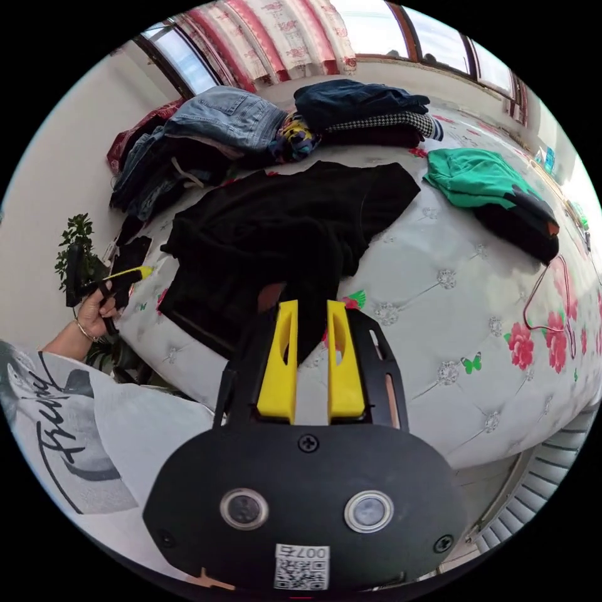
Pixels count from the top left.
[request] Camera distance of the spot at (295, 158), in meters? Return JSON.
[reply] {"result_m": 0.418}
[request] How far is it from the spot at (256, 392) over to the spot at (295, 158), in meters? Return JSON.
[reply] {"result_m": 0.594}
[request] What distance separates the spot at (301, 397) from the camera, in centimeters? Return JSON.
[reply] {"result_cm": 22.3}
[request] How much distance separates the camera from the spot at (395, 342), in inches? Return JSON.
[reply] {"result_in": 8.4}
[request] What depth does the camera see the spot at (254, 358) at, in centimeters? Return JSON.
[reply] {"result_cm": 7.8}
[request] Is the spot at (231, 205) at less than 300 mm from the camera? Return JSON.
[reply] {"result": false}
